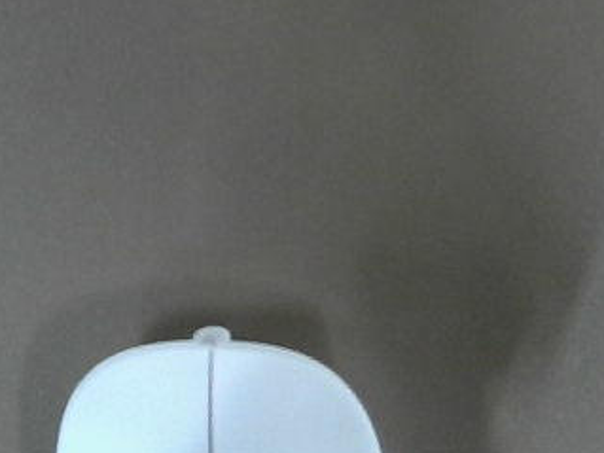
1. Find the depth of the spot at (216,65). Use m. Roughly is fine. Answer in JSON.
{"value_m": 0.14}
2. What's the depth of the spot at (597,421) in this frame, in m? Roughly is fine. Answer in JSON.
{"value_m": 0.16}
3. What depth does the camera see the spot at (408,114) at, in m? Roughly is fine. Answer in JSON.
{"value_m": 0.14}
4. Could you check if the spot at (548,131) is closer to the camera than 0.074 m? Answer in JSON.
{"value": false}
5. Could you work out the distance between the spot at (548,131) and the spot at (597,421), in m? Roughly is fine. Answer in JSON.
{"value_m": 0.05}
6. What's the depth to the spot at (423,398), in m? Roughly is fine. Answer in JSON.
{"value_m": 0.16}
